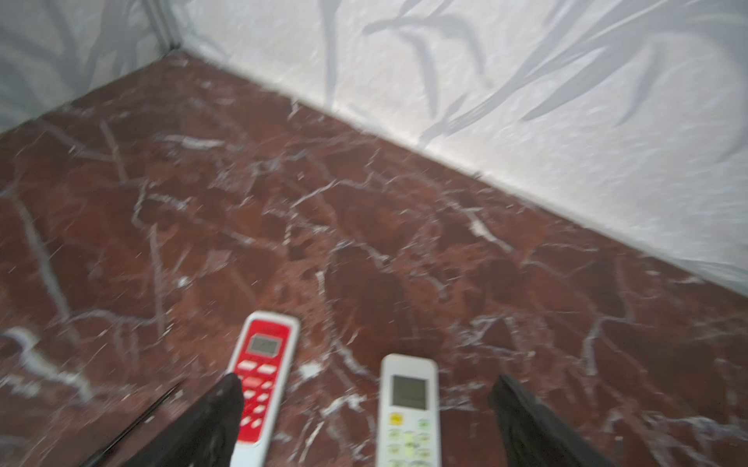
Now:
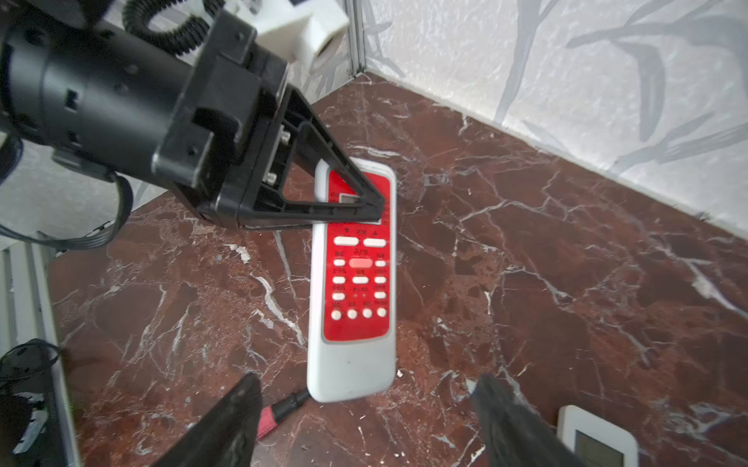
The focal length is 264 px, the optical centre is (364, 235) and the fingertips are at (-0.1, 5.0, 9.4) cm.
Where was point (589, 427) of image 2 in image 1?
[402, 368]
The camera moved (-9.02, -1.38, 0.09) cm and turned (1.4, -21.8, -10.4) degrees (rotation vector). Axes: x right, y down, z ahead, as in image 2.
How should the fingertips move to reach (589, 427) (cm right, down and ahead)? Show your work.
In image 1: (402, 368)
Lens distortion: small
With the camera's turn undone = (402, 368) rotated by (-1.4, 21.8, 10.4) degrees = (486, 408)
Parallax in x = 486 - 589 = -103 px
Pixels from centre = 486 - 364 = 122 px
Depth = (focal length * move right - pixels from centre * move ahead) / parallax = (264 * (-9.02) - 122 * 0.09) / (-103) = (-2381.28 - 10.98) / (-103) = -2392.26 / (-103) = 23.2 cm
Right of the camera: about 19.9 cm
Down from the camera: about 15.9 cm
Offset = (right, down, depth) - fingertips = (19.9, 15.9, 23.2) - (-0.1, 5.0, 9.4) = (20.0, 10.9, 13.8) cm
Would the fingertips close on that exact spot? no
